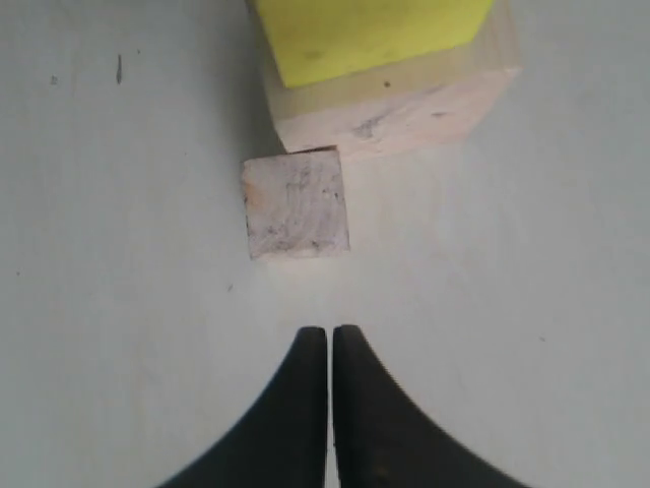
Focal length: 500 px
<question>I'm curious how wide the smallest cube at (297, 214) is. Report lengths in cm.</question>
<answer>~4 centimetres</answer>
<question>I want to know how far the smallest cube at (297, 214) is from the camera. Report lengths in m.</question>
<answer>~0.19 metres</answer>
